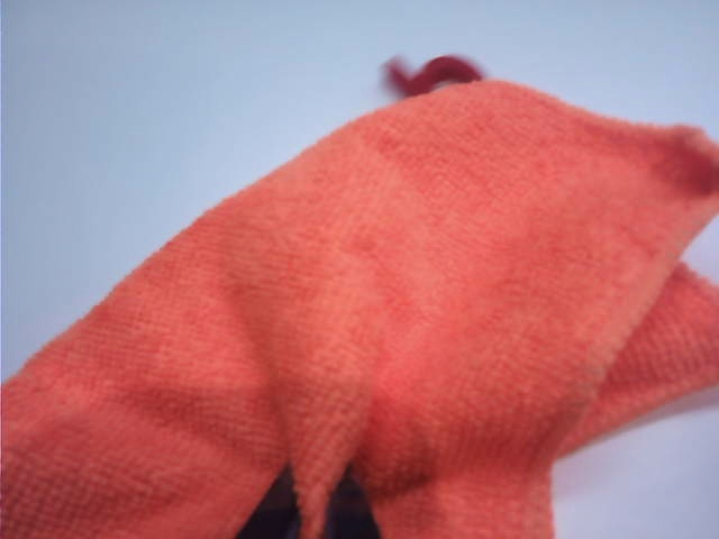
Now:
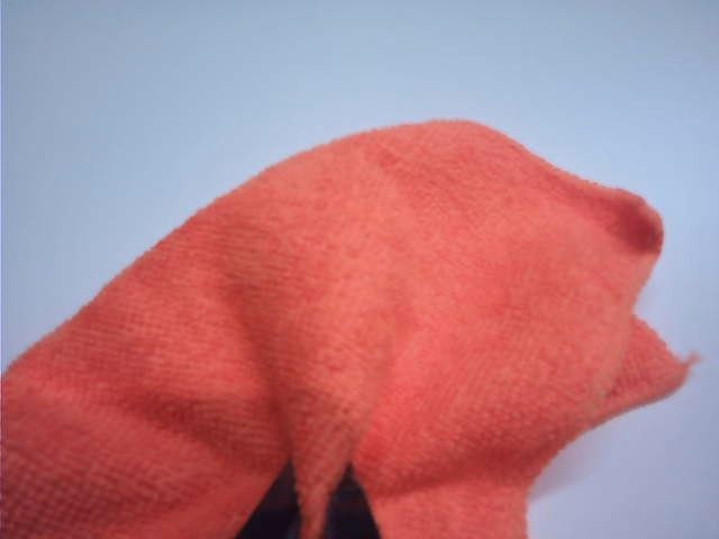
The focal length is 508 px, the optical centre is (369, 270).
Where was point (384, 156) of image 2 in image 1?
moved
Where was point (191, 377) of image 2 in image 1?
moved
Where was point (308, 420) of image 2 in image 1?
moved
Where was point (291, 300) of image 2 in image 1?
moved
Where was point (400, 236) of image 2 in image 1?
moved
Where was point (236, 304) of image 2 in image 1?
moved
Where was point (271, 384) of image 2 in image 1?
moved
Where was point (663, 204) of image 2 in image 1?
out of view
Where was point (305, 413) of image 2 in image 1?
moved
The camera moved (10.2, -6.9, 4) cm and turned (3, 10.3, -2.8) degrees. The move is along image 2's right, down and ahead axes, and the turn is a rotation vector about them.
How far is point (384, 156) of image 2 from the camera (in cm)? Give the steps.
In image 1: it moved, so can't triangulate
Depth: about 13.0 cm
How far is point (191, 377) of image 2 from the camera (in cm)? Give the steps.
In image 1: it moved, so can't triangulate
Depth: about 10.4 cm
